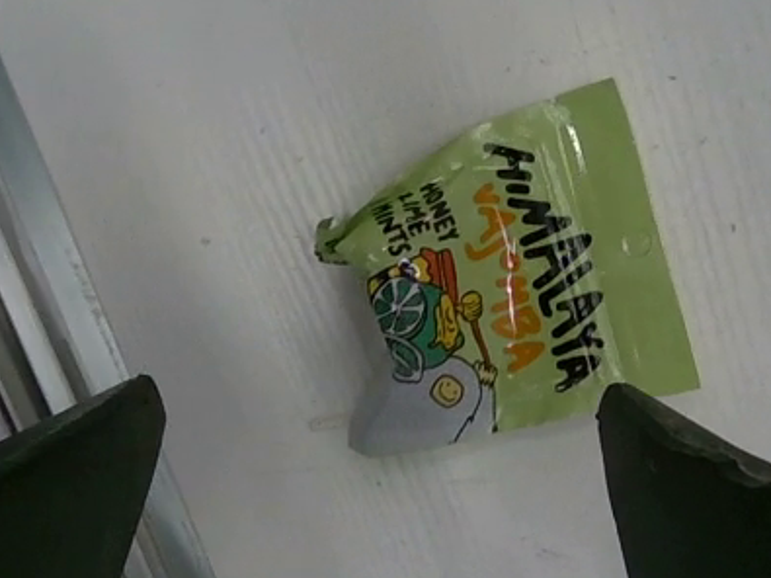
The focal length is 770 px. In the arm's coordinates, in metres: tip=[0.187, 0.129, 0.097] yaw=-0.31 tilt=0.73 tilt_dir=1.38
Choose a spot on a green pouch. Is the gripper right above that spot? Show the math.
Green pouch: pixel (512, 262)
Going straight down, the gripper lands at: (411, 338)
Offset right in the image ≈ 0.027 m
Offset up in the image ≈ 0.020 m
Image right, in the arm's axes = (cos(yaw), sin(yaw)) = (cos(-0.31), sin(-0.31)) = (0.952, -0.305)
Image up, in the arm's axes = (-sin(yaw), cos(yaw)) = (0.305, 0.952)
Move = offset right · image right + offset up · image up = 0.027 · (0.952, -0.305) + 0.020 · (0.305, 0.952) = (0.032, 0.011) m
Target = tip + move = (0.187, 0.129) + (0.032, 0.011) = (0.219, 0.140) m
Distance to move = √(0.032² + 0.011²) = 0.034 m
Lined up (within 0.02 m)? 0.034 ≥ 0.02, so no
